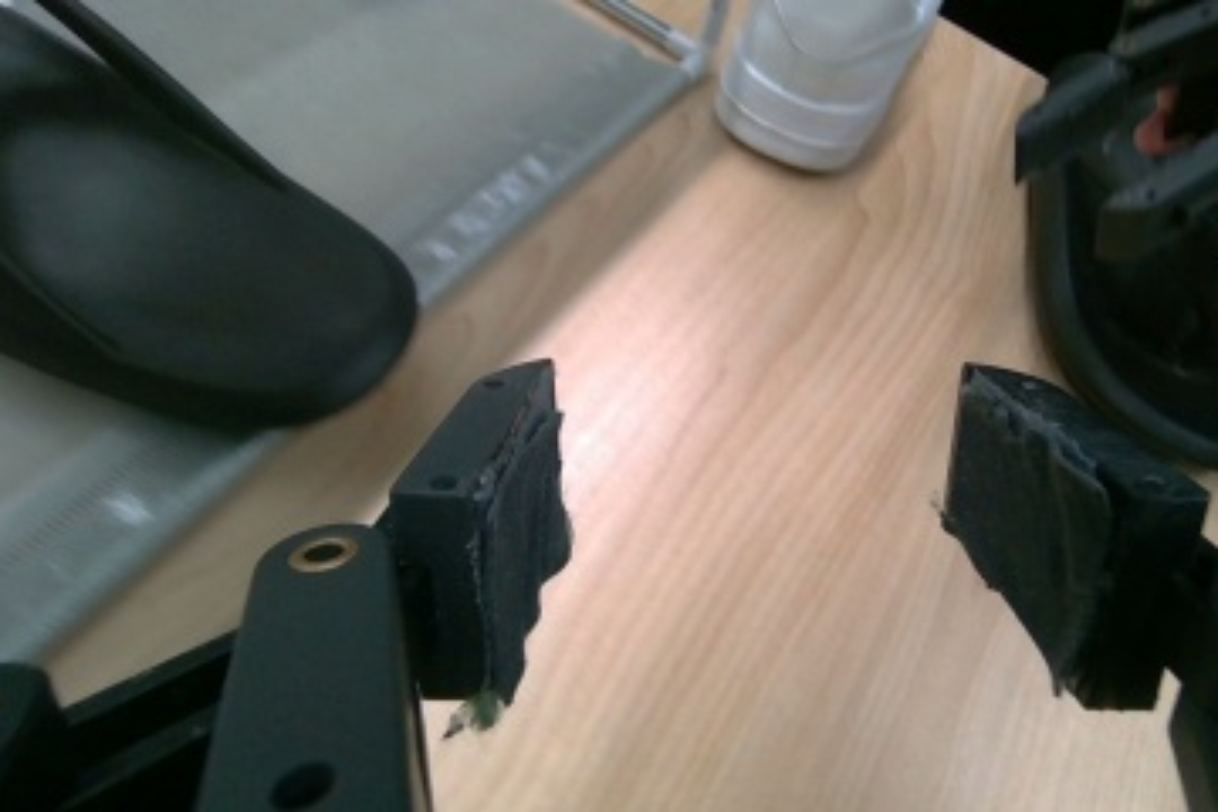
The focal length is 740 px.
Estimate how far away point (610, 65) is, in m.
0.376
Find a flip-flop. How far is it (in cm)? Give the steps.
Location: (177, 282)
Edges: (35, 368), (226, 126)
Size in the image = √((226 - 35)² + (368 - 126)²) = 308 px
Real size ≈ 9.9 cm
Distance from the camera = focal length · real size / size in the image = 740 · 9.9 / 308 = 23.8 cm
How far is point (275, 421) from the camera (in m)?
0.223
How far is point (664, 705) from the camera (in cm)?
23.5
